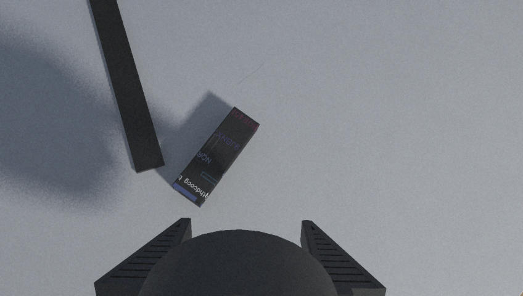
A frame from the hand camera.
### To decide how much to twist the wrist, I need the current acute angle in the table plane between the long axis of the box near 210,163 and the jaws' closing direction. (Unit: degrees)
About 57 degrees

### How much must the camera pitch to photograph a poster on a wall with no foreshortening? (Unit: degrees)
About 70 degrees

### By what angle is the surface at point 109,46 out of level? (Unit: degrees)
About 0 degrees

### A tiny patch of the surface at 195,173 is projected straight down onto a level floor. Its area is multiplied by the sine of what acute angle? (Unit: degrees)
About 90 degrees

